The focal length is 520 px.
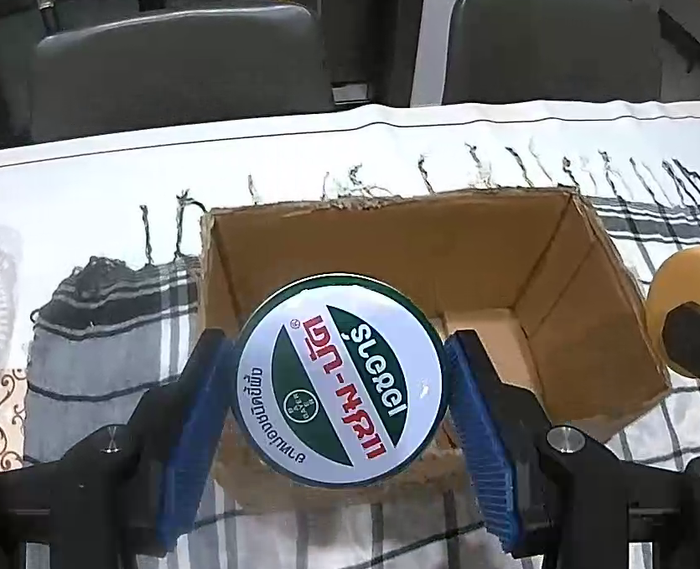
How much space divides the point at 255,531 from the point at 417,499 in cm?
11.1

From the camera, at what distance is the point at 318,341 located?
10.6 cm

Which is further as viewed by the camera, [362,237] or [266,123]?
[266,123]

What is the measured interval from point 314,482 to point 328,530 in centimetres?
25.1

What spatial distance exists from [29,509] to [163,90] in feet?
1.818

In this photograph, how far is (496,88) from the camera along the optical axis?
60.8cm

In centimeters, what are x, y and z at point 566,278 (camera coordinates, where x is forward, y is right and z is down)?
(32.7, 14.6, -0.1)

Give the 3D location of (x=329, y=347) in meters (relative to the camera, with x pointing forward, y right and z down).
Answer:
(0.105, -0.004, 0.013)

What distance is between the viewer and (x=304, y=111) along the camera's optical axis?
56.6 cm

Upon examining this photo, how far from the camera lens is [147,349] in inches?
15.31

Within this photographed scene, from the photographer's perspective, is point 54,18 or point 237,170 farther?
point 54,18

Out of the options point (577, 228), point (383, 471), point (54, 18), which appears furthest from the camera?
point (54, 18)

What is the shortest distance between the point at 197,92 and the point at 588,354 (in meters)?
0.480

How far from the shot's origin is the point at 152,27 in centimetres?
49.2

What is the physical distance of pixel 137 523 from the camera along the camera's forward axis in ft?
0.222

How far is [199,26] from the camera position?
50.1 cm

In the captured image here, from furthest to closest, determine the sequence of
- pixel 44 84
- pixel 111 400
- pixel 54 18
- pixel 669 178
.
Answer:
pixel 54 18
pixel 669 178
pixel 44 84
pixel 111 400

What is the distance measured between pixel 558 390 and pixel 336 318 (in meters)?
0.300

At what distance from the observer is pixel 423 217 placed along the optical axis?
0.985 ft

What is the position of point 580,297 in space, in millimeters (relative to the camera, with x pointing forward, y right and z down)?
(314, 150, 12)

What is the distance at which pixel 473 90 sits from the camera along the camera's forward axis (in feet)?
1.987

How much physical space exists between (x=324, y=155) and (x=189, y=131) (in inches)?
6.17

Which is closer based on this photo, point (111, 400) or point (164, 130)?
point (111, 400)
